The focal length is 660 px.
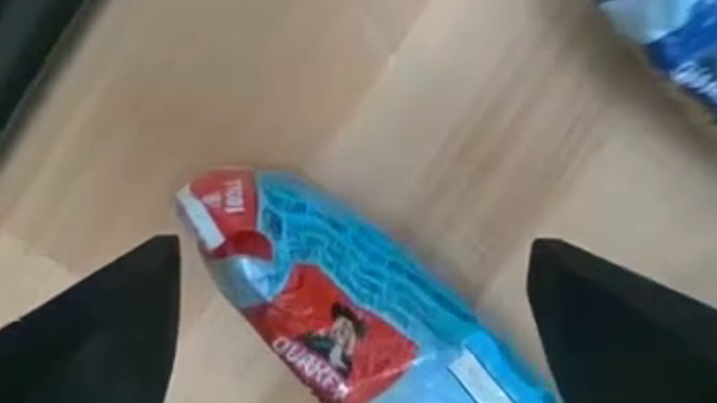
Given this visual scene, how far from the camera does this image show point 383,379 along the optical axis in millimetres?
112

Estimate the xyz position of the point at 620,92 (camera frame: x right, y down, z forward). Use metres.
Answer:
(0.051, -0.022, 0.135)

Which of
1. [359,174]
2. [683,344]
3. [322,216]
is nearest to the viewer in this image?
[683,344]

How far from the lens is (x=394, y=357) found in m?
0.11

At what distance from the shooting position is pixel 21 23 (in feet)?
0.37

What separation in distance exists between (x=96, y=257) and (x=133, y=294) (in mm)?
55

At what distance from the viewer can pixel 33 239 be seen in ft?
0.42

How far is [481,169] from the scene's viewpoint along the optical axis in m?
0.14

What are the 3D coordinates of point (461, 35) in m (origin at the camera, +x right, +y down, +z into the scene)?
(0.020, -0.032, 0.128)

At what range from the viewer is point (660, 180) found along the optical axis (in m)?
0.14

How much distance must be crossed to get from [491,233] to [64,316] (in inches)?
3.55

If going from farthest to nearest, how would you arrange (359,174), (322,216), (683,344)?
(359,174), (322,216), (683,344)

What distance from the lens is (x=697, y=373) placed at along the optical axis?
2.78 inches

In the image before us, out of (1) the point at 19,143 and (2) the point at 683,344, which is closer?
(2) the point at 683,344

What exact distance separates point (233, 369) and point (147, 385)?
55 millimetres

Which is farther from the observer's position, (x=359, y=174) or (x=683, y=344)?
(x=359, y=174)

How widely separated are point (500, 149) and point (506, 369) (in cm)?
4.2

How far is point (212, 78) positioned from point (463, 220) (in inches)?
2.29

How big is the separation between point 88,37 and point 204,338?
0.217ft

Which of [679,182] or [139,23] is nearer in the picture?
[139,23]

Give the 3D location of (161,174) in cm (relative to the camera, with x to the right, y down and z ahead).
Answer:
(-3.9, -0.6, 12.9)

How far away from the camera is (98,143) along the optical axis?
0.414 feet

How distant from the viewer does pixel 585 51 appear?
0.13m
